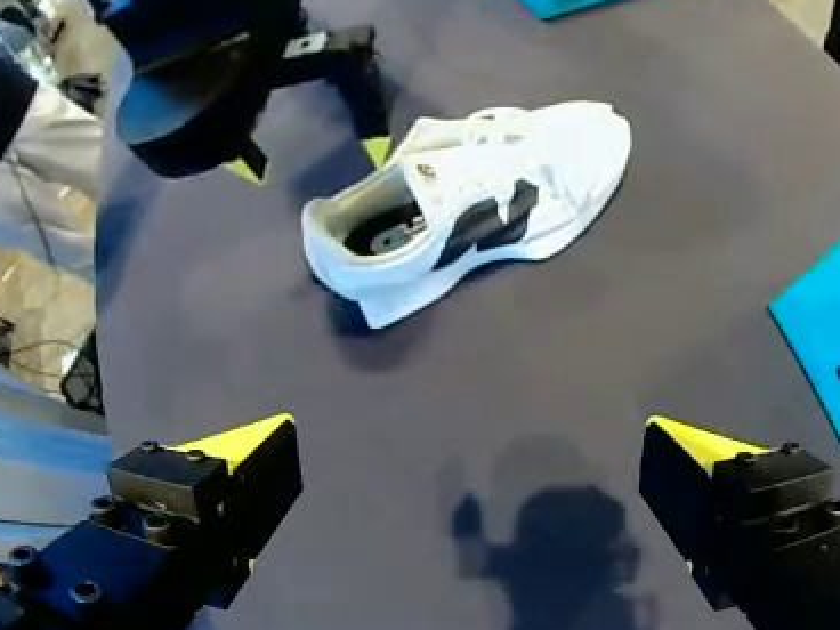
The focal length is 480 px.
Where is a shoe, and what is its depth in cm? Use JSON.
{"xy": [475, 204], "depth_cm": 33.8}
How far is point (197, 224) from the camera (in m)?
0.47
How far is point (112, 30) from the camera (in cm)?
15.3
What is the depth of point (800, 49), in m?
0.48
